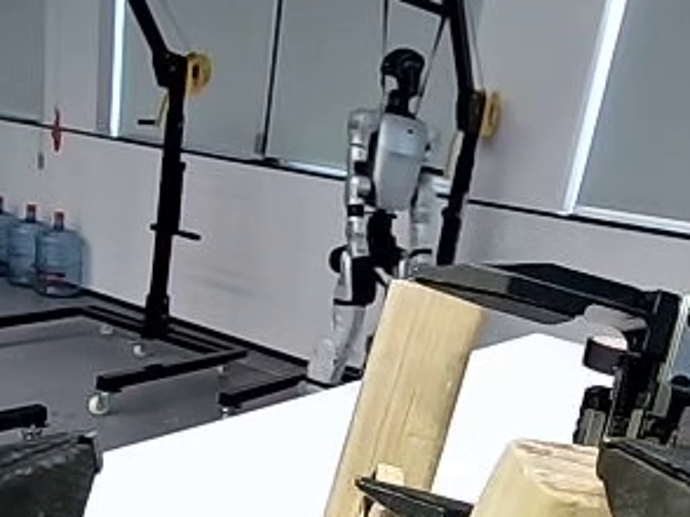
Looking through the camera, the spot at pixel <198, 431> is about 63.9 centimeters away.
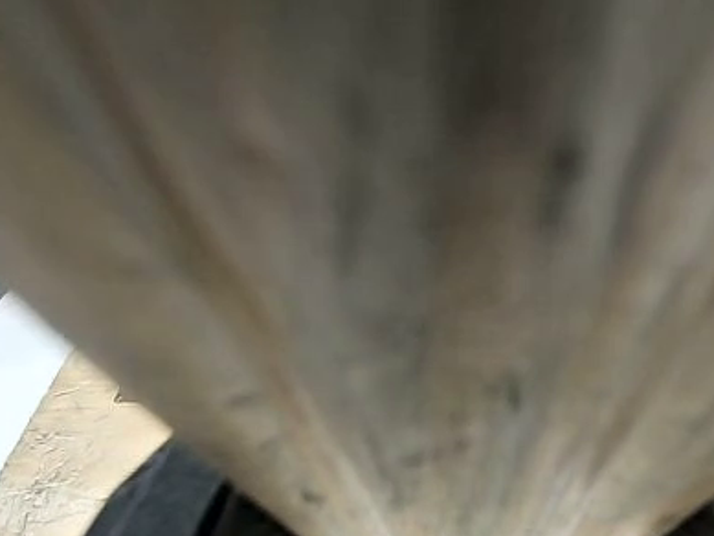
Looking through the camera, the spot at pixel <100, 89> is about 3.3 centimeters away.
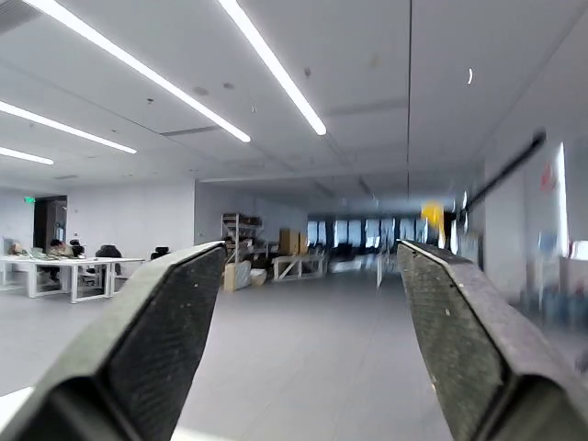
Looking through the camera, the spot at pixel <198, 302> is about 8.0 centimeters away.
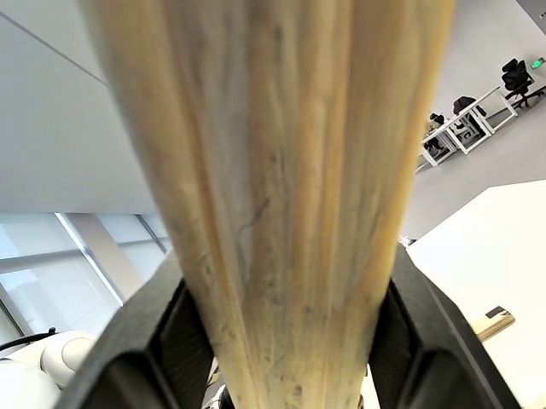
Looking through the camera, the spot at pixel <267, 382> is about 7.4 centimeters away.
